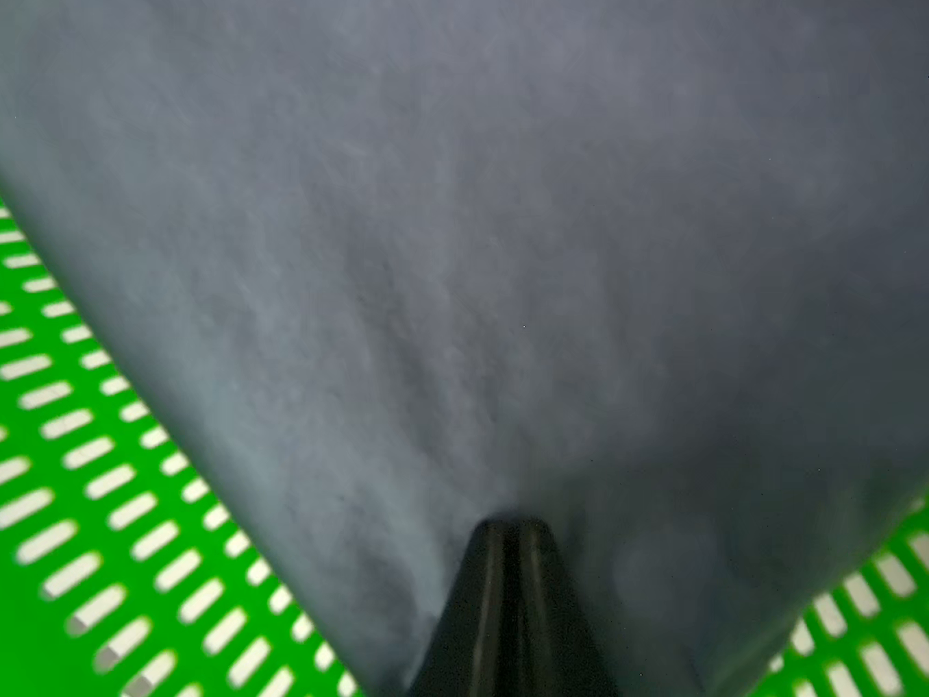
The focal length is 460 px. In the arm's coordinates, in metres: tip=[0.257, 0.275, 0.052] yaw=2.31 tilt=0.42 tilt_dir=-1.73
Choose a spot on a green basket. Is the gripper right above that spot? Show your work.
Green basket: pixel (47, 563)
Going straight down, the gripper lands at: (504, 547)
Offset right in the image: about -0.081 m
Offset up in the image: about 0.001 m
Image right, in the arm's axes = (cos(yaw), sin(yaw)) = (cos(2.31), sin(2.31)) = (-0.674, 0.739)
Image up, in the arm's axes = (-sin(yaw), cos(yaw)) = (-0.739, -0.674)
Move = offset right * image right + offset up * image up = -0.081 * (-0.674, 0.739) + 0.001 * (-0.739, -0.674) = (0.054, -0.061) m
New position = tip + move = (0.257, 0.275) + (0.054, -0.061) = (0.311, 0.214) m
Distance to move = sqrt(0.054^2 + (-0.061)^2) = 0.081 m
Lined up (within 0.02 m)? 0.081 >= 0.02, so no
